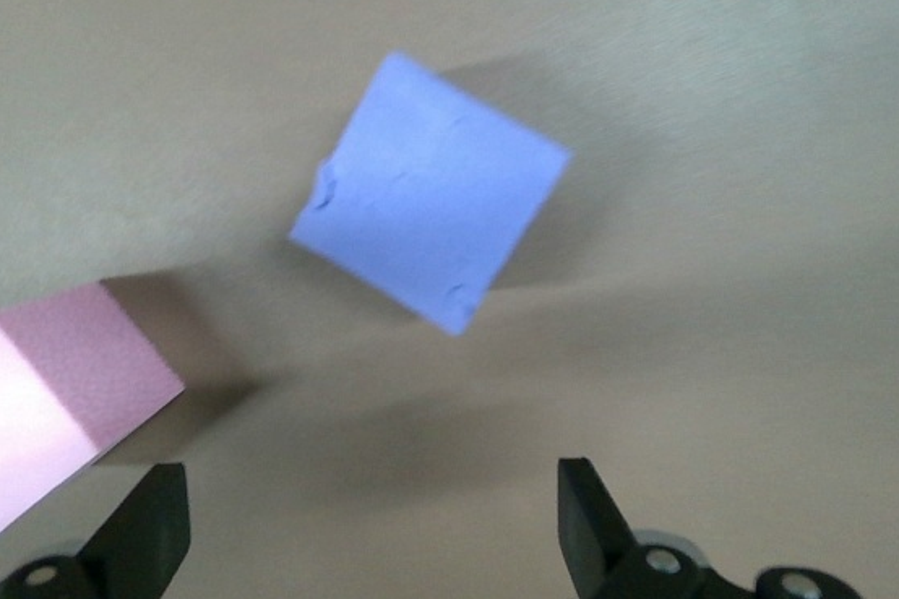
1. The blue block near [432, 187] vs the pale pink cube, closer to tool tip? Reply in plain English.
Looks like the blue block.
